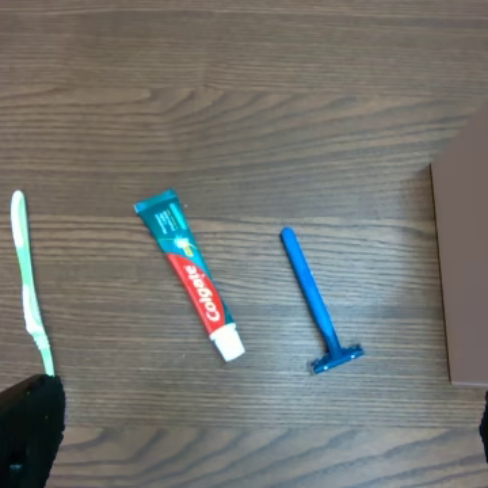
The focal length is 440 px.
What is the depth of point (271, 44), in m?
0.41
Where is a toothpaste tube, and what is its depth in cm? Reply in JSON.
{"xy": [159, 210], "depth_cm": 35.1}
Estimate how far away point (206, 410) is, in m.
0.32
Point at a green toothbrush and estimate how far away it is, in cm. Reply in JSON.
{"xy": [35, 331], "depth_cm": 32.3}
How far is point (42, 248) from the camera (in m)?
0.35
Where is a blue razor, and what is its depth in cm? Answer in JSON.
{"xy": [340, 354], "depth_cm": 32.8}
